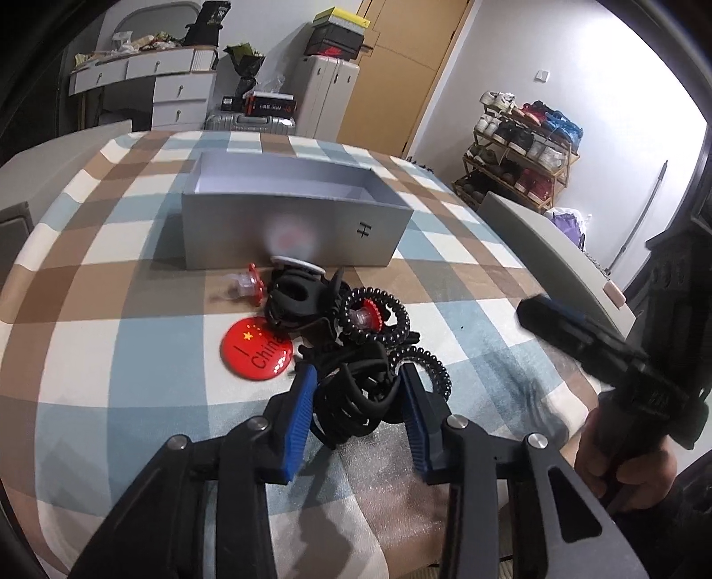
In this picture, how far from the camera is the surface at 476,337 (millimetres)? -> Approximately 233 millimetres.
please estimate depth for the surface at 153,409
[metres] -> Roughly 0.108 metres.
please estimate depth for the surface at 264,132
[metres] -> 1.129 metres or so.
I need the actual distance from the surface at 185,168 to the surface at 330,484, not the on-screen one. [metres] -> Roughly 0.409 metres in a straight line.
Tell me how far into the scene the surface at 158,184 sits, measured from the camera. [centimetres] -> Its depth is about 25.3 centimetres.
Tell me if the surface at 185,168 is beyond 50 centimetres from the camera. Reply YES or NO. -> NO
